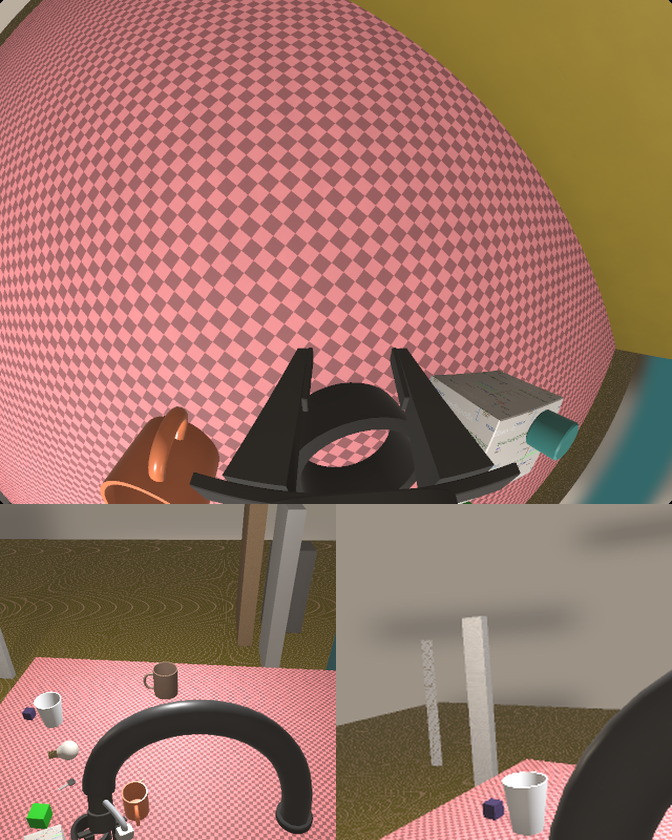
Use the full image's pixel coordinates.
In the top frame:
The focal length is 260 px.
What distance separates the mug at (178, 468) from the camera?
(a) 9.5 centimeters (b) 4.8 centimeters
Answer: a
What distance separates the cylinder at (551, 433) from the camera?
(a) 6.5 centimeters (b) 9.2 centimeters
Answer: b
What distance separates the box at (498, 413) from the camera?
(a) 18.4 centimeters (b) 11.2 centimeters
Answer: b
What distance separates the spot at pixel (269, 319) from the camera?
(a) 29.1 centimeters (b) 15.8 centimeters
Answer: b
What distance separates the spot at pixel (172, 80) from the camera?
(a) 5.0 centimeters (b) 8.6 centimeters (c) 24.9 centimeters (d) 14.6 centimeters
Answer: d
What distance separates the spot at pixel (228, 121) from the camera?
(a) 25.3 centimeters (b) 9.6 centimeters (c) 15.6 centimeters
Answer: c
